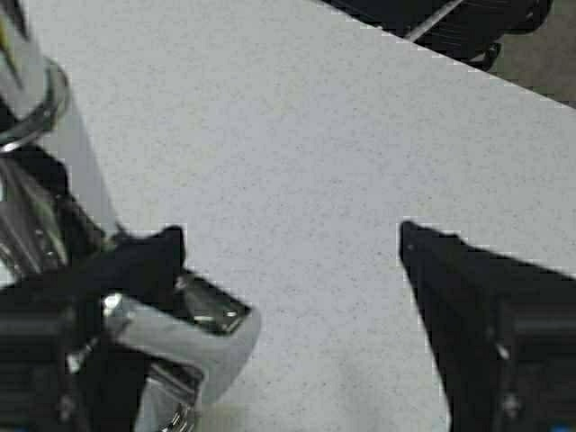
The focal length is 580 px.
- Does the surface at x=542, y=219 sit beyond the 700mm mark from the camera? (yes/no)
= no
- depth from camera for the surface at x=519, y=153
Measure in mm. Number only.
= 509
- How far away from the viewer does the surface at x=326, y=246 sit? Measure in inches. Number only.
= 17.4
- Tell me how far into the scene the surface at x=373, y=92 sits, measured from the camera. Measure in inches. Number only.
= 21.6
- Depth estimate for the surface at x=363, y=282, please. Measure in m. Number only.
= 0.424
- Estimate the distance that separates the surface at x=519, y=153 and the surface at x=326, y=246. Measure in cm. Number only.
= 20.0
